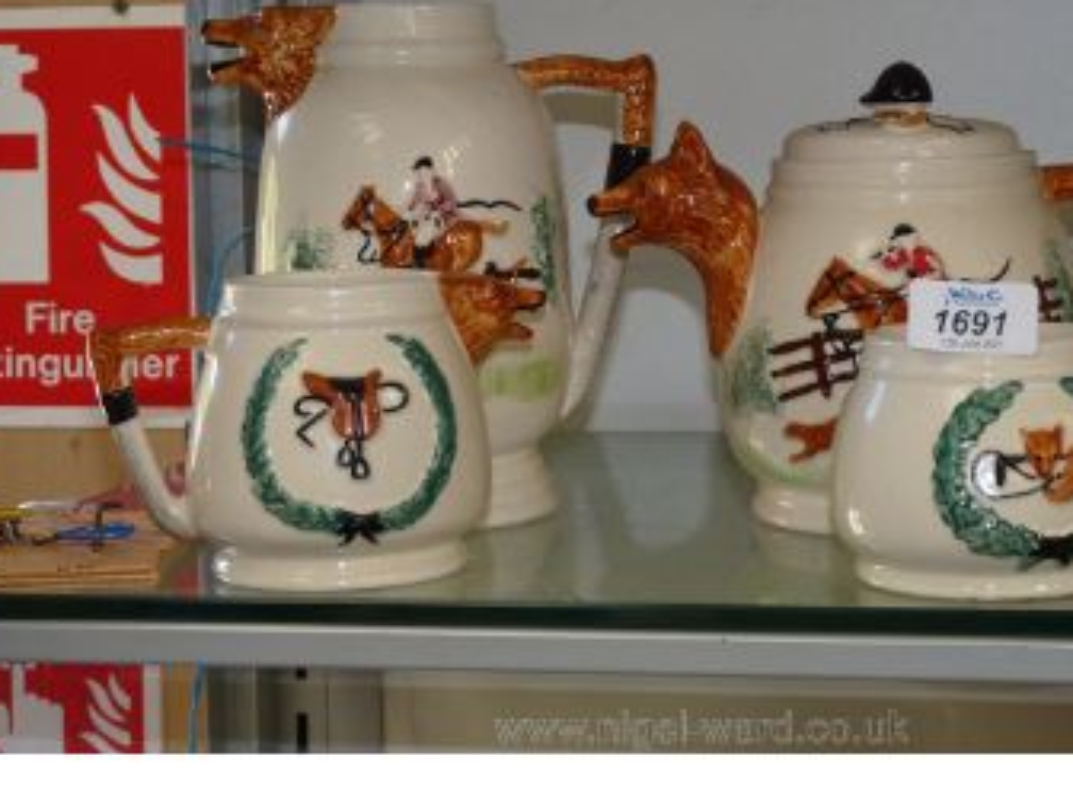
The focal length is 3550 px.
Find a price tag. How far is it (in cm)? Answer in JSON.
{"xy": [972, 317], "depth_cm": 121.8}
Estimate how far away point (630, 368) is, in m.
1.58
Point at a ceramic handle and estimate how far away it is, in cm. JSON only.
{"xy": [621, 167], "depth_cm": 139.7}
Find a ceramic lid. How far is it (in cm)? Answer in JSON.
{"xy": [902, 129], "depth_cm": 132.0}
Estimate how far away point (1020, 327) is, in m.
1.22
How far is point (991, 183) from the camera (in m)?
1.32
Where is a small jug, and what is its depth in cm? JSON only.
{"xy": [314, 429], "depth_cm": 122.7}
